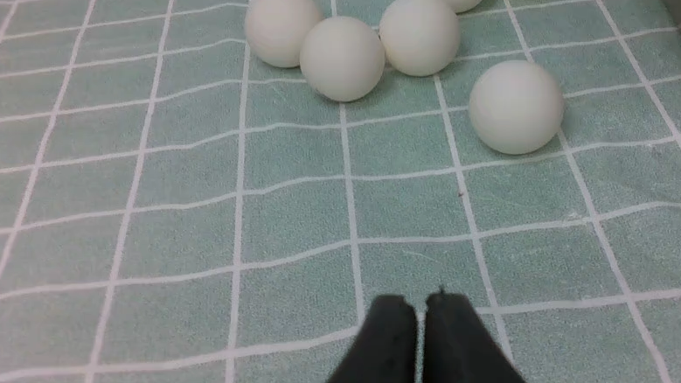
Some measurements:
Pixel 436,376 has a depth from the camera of 3.8in.
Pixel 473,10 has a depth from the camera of 16.5in.
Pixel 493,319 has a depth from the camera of 10.8in.
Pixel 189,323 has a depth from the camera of 11.3in.
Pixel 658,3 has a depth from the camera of 15.9in.
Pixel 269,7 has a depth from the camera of 15.1in.
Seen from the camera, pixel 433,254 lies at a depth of 11.7in.
